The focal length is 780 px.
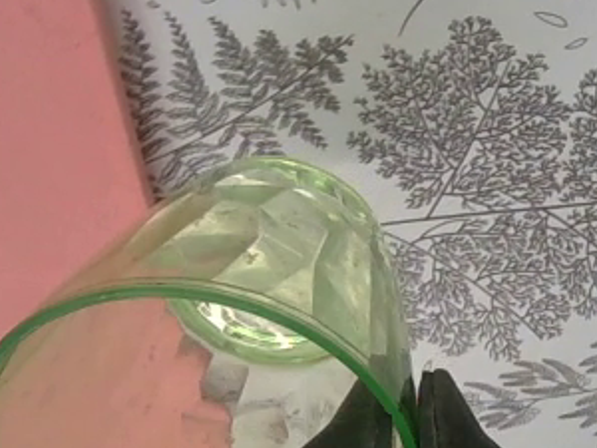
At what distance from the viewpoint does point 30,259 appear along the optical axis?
271mm

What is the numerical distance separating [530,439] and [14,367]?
0.598 feet

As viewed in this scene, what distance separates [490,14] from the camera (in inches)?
8.37

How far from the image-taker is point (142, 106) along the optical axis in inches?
9.71

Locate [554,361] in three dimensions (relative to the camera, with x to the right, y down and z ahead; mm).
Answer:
(84, 45, 246)

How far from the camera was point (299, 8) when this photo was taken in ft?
0.74

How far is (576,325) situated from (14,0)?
0.629 feet

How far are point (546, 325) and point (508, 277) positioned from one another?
21mm

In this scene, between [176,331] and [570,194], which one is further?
[570,194]

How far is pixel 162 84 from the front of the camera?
0.793 ft

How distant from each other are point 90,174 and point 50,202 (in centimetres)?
1.9

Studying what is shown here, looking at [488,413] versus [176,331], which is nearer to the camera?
[176,331]

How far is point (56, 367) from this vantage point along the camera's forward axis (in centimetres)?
15.0

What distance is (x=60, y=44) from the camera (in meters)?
0.24

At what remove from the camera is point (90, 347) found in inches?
6.22

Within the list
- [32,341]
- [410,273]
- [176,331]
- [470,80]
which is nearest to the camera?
[32,341]

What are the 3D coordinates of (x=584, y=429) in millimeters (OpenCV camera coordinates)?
(97, 70, 252)

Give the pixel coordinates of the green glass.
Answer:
(207, 325)
